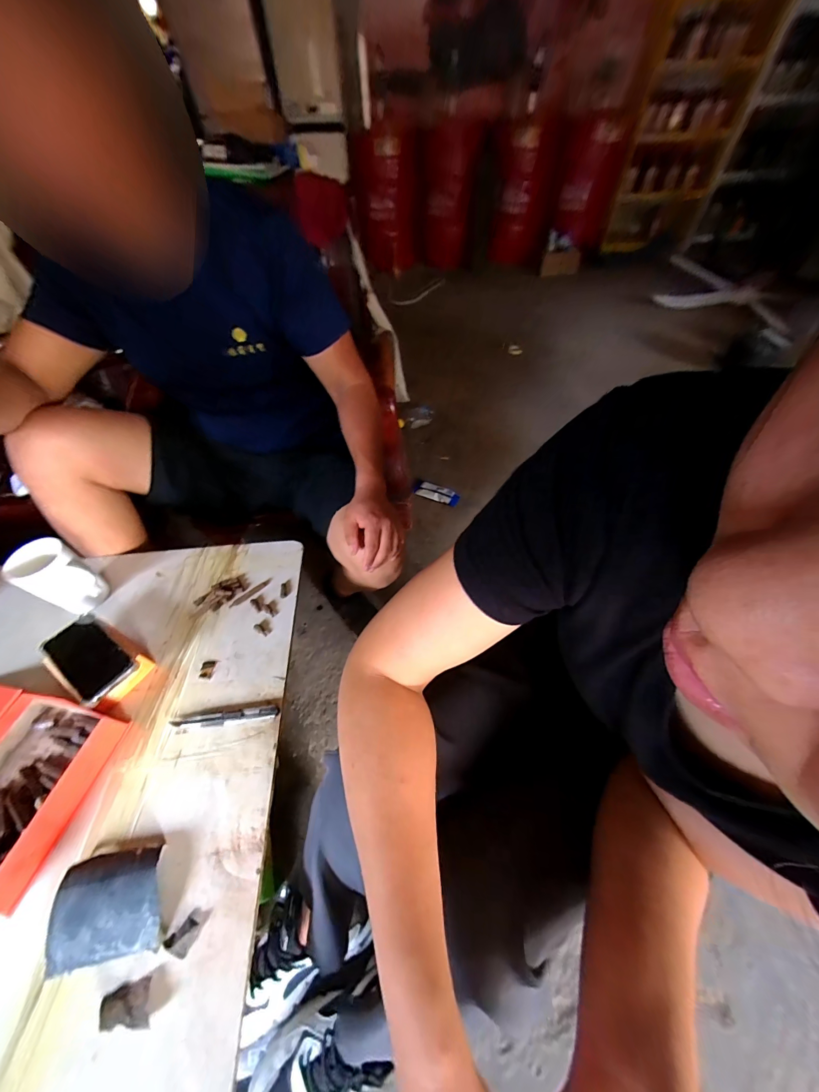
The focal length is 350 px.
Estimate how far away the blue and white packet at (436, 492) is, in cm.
138.6
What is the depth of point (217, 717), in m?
0.52
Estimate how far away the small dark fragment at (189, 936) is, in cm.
39.0
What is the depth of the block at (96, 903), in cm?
39.4
